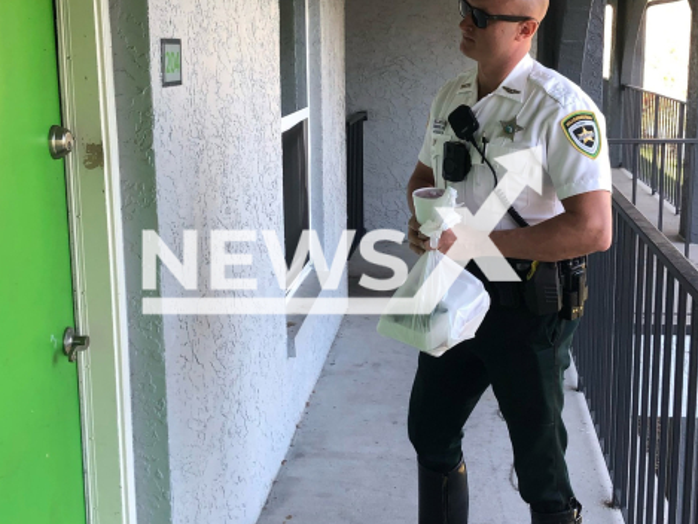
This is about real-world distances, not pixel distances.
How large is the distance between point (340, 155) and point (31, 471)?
3776mm

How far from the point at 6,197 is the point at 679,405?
165 centimetres

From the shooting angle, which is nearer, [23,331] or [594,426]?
[23,331]

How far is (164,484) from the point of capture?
7.20 ft

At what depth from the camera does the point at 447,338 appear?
83.8 inches

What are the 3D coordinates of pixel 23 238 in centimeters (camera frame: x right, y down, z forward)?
(-60, -4, 167)

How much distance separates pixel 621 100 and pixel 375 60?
755cm

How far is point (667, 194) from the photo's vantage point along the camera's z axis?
11324 millimetres

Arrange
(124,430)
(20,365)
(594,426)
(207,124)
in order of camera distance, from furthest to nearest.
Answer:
(594,426), (207,124), (124,430), (20,365)

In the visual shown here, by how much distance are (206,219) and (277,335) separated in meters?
1.09

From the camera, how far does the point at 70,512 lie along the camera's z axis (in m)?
1.95

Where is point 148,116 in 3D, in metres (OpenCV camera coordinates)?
(-0.45, -0.32, 2.01)

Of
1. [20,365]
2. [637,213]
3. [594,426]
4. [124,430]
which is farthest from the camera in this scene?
[594,426]

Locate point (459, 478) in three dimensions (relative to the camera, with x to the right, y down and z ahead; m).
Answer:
(0.33, 0.64, 2.70)

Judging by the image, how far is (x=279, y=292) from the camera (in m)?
3.52

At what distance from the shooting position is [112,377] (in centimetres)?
204

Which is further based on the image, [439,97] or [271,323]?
[271,323]

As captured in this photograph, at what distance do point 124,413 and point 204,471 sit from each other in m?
0.50

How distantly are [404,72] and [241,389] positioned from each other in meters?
5.48

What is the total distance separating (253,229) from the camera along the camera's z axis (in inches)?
121

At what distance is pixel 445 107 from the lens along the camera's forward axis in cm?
244

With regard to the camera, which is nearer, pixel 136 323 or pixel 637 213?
pixel 136 323

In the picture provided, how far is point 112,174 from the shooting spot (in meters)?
1.99
